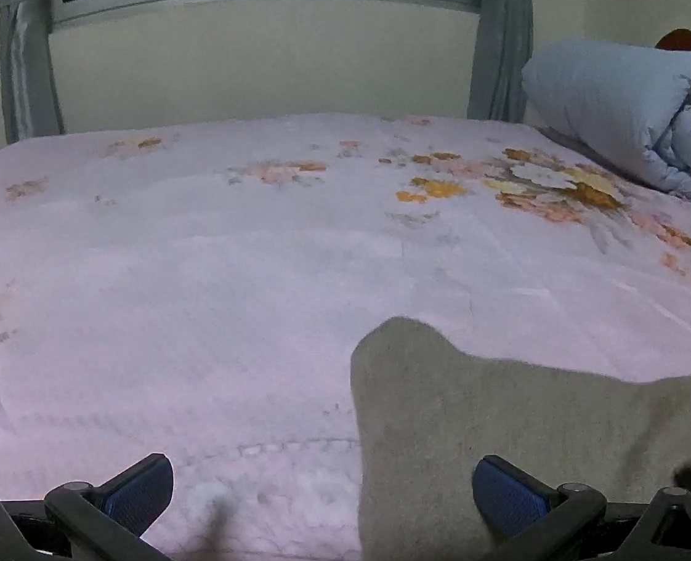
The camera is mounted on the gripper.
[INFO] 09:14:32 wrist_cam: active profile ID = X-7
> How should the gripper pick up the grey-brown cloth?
Pinch a fold and lift gently
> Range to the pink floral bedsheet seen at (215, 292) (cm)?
34.7 cm.
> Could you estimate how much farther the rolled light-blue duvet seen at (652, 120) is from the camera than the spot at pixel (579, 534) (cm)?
60.6 cm.
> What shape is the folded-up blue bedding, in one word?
Cylindrical
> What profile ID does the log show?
The log shows profile ID X-7.
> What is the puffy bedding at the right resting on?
The bed
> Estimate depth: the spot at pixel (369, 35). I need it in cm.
146.6 cm.
